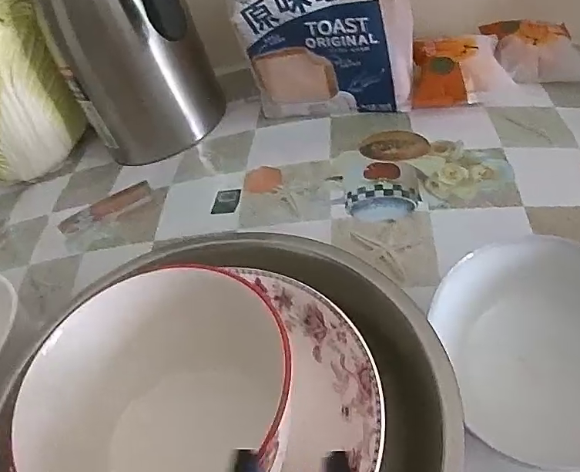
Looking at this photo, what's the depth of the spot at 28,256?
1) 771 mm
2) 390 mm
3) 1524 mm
2
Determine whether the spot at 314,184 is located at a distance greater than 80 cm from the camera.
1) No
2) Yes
1
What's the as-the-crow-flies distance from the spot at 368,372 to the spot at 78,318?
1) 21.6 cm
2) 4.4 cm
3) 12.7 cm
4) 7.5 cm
3
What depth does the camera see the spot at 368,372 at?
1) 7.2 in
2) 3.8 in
1
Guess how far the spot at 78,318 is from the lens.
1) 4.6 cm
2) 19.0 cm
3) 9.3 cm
2
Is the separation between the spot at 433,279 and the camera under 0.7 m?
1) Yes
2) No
1
